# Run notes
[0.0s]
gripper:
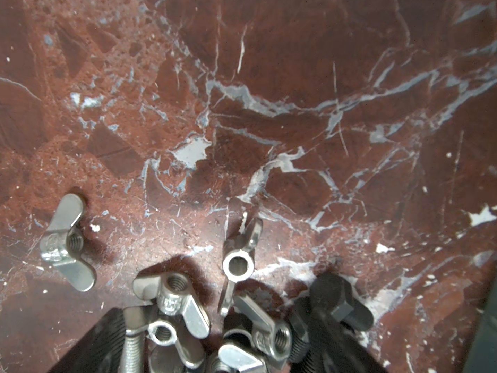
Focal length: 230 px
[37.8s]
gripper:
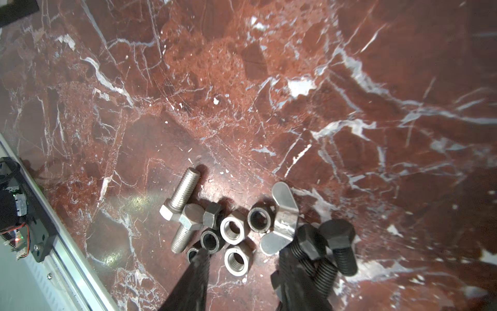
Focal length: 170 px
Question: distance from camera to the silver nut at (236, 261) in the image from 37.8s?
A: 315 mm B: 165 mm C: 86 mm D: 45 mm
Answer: B

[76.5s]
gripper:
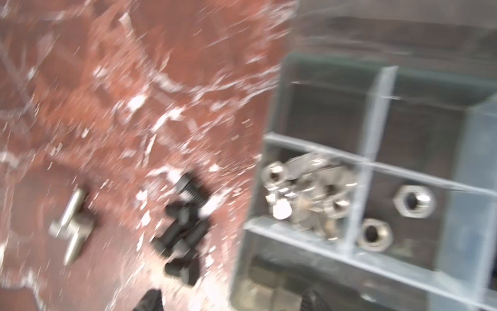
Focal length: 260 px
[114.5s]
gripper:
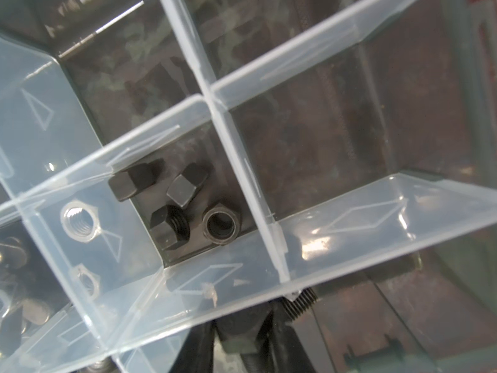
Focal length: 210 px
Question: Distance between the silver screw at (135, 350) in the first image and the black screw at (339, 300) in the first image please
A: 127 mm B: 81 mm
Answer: A

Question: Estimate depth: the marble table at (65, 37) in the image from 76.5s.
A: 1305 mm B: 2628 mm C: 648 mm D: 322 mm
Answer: D

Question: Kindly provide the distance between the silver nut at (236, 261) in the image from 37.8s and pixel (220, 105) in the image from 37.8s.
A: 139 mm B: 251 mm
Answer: A

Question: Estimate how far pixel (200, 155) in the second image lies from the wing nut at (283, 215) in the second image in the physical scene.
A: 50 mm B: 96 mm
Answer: B

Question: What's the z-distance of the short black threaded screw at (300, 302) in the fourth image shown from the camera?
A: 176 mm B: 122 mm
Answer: B

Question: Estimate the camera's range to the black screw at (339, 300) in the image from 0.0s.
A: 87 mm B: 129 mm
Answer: B

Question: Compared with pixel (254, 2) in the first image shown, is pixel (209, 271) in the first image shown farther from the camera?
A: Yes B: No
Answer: A

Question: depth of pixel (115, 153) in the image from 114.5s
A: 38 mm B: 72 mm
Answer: B

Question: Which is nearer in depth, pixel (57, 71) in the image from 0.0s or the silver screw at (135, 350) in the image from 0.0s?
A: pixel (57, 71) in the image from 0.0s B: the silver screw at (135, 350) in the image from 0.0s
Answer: A

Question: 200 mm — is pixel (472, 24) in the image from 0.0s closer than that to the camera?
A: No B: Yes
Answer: B

